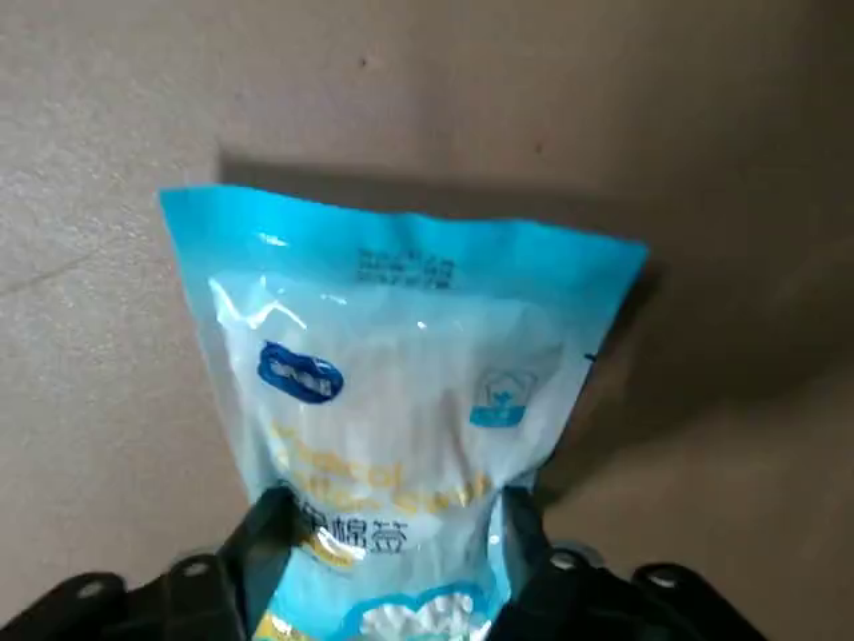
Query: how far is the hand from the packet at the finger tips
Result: 0.07 metres
